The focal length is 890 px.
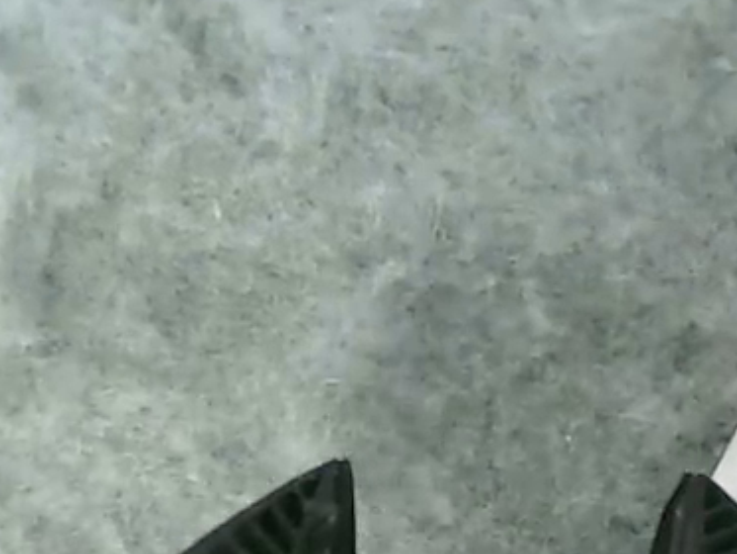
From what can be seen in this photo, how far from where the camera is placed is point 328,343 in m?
0.143

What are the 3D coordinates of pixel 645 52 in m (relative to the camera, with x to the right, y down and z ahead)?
(0.043, -0.035, 0.140)

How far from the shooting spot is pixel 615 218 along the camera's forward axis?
141 mm

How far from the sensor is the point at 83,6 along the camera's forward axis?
14.5 cm

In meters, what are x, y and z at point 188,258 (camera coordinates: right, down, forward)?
(-0.028, -0.003, 0.144)

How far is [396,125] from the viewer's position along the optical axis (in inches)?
5.61

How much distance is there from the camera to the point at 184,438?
14.4 centimetres

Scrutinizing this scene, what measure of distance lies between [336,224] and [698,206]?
5.8cm

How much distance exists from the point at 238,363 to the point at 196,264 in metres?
0.017

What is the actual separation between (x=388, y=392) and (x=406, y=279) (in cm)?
1.8

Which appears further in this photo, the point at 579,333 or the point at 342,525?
the point at 579,333

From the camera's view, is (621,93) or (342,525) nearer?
(342,525)

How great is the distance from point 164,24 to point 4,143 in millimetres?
31

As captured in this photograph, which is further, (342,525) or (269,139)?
(269,139)

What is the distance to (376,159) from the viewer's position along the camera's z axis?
14.3cm

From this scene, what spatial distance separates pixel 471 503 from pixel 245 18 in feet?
0.277

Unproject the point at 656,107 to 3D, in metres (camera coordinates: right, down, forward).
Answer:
(0.045, -0.027, 0.140)

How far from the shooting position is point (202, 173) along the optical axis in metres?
0.144

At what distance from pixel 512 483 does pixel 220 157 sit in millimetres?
70

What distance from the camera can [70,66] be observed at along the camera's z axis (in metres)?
0.145

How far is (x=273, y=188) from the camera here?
5.65 inches
